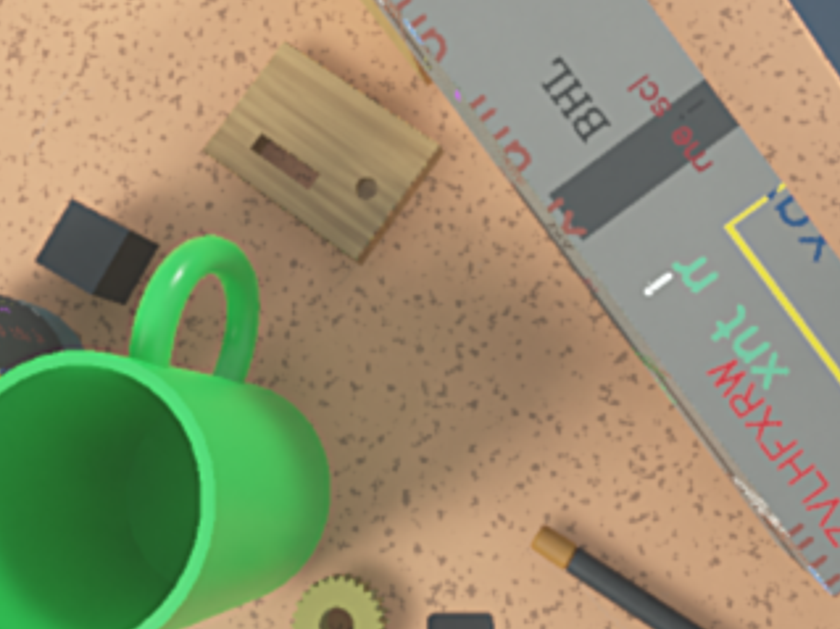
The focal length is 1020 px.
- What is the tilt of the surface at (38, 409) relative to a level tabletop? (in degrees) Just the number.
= 90
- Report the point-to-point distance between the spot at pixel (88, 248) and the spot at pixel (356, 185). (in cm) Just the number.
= 9
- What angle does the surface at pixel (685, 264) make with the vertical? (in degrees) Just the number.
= 76
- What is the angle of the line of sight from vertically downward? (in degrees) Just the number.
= 13
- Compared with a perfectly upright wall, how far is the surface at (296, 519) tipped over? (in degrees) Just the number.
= 0
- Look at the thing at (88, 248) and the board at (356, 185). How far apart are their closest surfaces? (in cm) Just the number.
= 3
